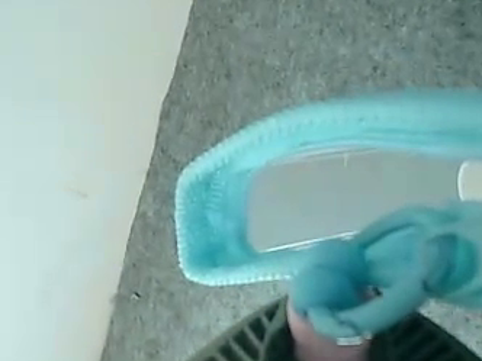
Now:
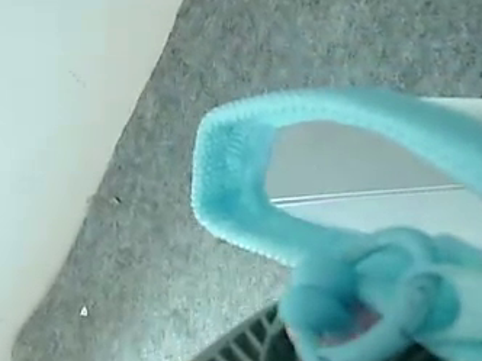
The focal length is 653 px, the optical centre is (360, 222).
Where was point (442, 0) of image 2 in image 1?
[386, 63]
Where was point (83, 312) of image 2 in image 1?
out of view
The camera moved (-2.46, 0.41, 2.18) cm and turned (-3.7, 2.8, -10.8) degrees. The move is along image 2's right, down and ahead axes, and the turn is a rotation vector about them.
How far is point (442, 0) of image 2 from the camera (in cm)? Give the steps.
In image 1: (386, 63)
Lens distortion: small
With the camera's turn undone = (386, 63) rotated by (3.7, -2.8, 10.8) degrees = (388, 23)
Shift in x = 388 - 442 = -54 px
Pixels from centre = 388 - 360 = 28 px
Depth = (focal length × move right - pixels from centre × move ahead) / shift = (653 × (-2.46) - 28 × 2.18) / (-54) = (-1606.38 - 61.04) / (-54) = -1667.42 / (-54) = 30.9 cm
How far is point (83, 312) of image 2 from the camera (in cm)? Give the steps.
In image 1: out of view, so can't triangulate
Estimated depth ≈ 47.4 cm
